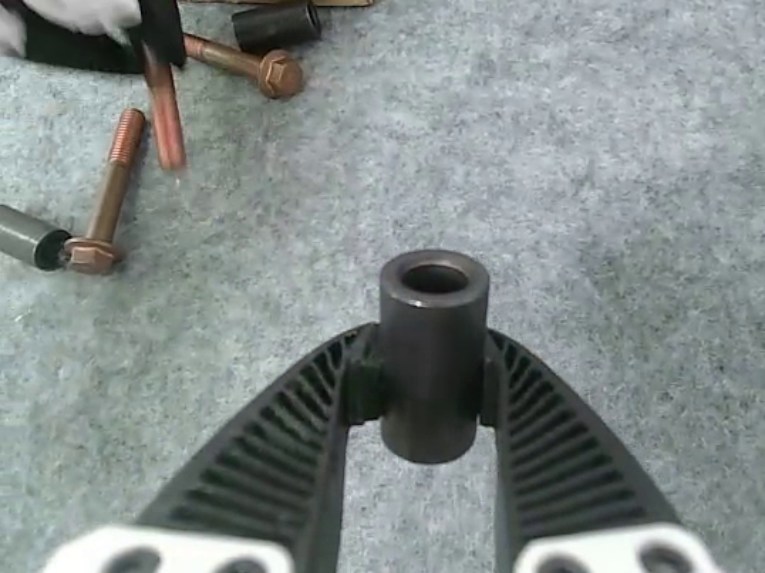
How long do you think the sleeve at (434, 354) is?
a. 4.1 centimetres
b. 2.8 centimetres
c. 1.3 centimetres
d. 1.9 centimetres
a
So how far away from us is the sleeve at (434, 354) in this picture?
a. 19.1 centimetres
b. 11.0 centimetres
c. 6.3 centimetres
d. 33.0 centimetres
b
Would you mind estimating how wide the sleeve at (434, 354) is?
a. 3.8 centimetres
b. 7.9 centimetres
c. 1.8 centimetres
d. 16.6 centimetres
c
